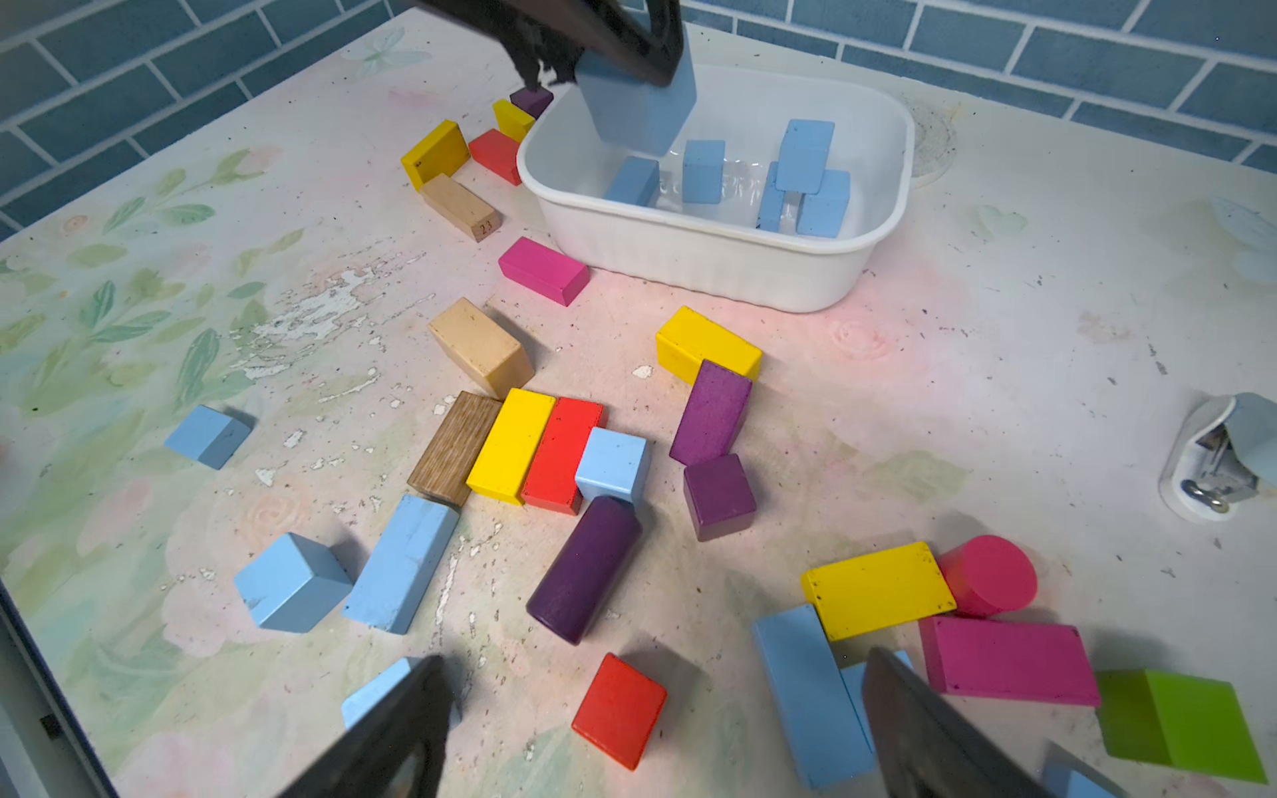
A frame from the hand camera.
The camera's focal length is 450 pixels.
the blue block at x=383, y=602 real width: 32mm
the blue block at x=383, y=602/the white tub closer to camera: the blue block
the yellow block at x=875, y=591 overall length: 60mm
